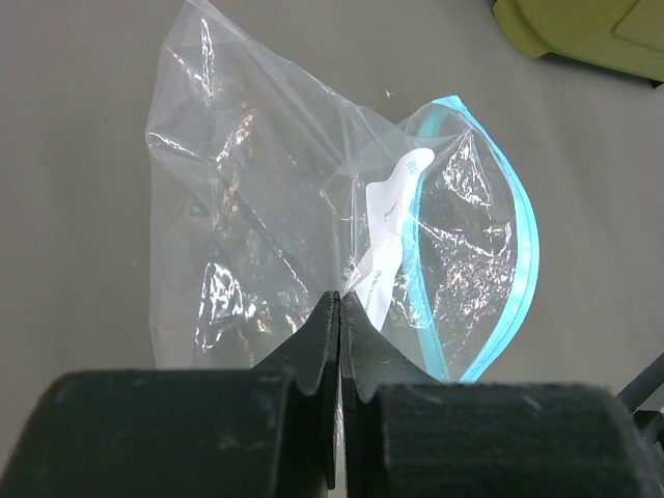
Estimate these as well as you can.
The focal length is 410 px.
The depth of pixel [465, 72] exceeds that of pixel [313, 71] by 2.9 inches.
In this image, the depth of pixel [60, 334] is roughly 7.2 inches.
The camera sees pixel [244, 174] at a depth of 9.3 inches.
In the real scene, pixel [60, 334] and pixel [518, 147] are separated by 14.4 inches, point to point.
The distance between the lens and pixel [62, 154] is 7.8 inches.
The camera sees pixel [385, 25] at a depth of 12.5 inches.
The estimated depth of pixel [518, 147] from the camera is 14.3 inches.
